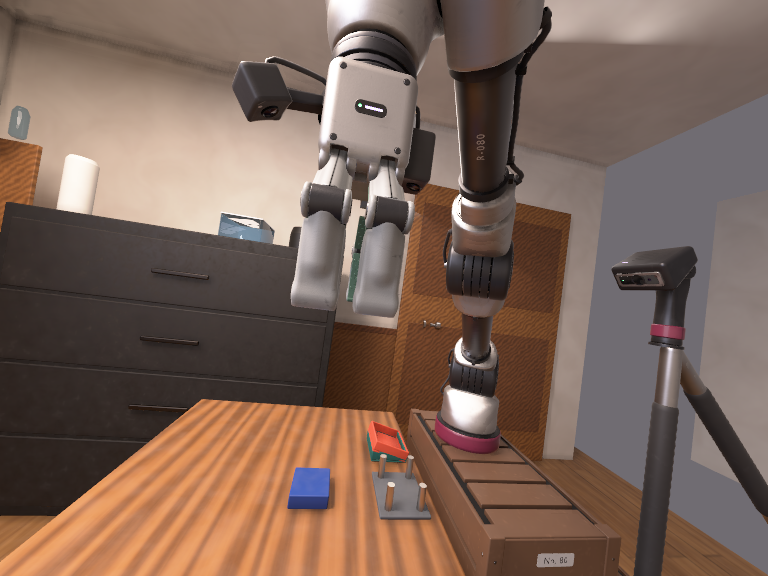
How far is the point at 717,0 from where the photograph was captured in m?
1.192

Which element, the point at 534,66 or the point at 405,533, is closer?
the point at 405,533

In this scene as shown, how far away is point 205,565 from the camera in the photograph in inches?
16.60

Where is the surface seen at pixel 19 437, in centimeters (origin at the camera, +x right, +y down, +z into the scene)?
(-166.1, 68.1, 125.0)

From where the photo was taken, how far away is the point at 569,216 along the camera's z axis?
2.427 m

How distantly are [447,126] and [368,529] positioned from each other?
8.479 ft

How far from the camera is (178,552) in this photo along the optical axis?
0.435 metres

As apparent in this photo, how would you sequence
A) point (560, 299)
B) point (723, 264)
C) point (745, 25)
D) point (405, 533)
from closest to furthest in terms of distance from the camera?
point (405, 533), point (745, 25), point (560, 299), point (723, 264)

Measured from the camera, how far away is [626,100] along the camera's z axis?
177.8cm

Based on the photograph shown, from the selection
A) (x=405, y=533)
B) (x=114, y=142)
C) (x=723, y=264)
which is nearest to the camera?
(x=405, y=533)

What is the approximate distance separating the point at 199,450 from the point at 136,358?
0.977m

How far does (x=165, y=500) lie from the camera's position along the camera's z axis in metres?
0.528

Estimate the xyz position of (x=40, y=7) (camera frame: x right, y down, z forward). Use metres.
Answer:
(-2.121, -1.732, 1.694)

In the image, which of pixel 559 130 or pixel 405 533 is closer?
pixel 405 533

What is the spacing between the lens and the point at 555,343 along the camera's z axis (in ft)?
7.860

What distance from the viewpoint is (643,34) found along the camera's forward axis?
4.494 feet

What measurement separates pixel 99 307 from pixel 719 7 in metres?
3.141

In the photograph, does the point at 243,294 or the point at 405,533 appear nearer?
the point at 405,533

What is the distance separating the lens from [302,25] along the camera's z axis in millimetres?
1573

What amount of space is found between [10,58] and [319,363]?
112.56 inches

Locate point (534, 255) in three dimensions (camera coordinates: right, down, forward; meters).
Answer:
(1.295, -0.280, 2.361)

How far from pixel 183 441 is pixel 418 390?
5.645ft

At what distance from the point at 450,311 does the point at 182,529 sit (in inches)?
78.29
